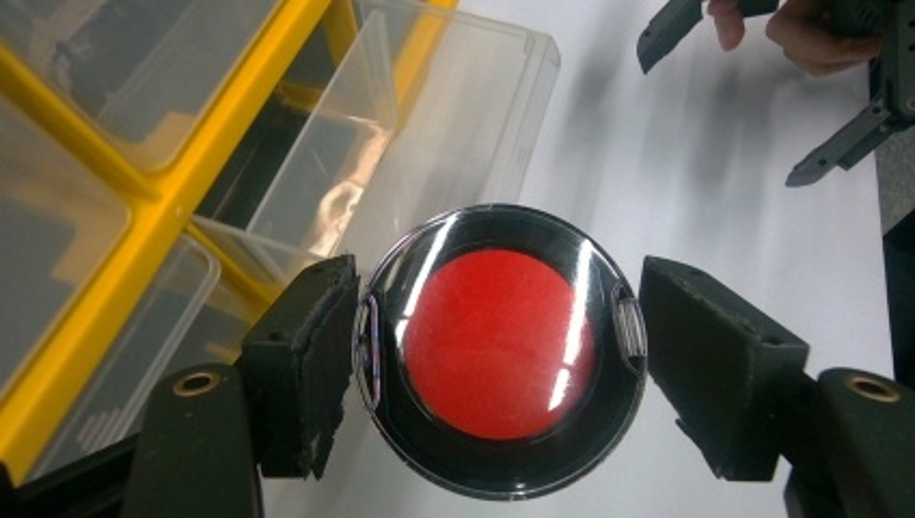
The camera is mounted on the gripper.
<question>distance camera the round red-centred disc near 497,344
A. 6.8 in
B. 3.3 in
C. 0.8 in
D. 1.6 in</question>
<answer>B. 3.3 in</answer>
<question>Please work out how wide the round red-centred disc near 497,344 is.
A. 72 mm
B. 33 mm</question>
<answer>B. 33 mm</answer>
